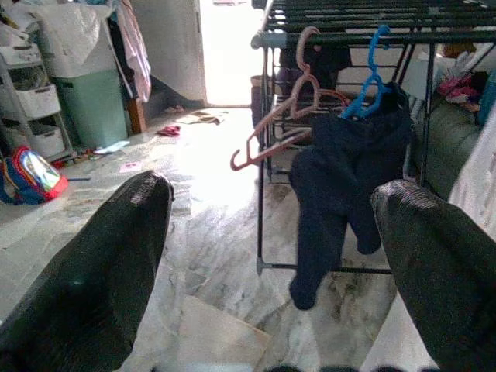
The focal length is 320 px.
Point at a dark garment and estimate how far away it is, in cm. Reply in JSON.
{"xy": [355, 155], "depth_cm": 49.8}
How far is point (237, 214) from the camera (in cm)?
146.7
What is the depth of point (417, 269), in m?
0.08
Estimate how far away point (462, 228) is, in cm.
6.9
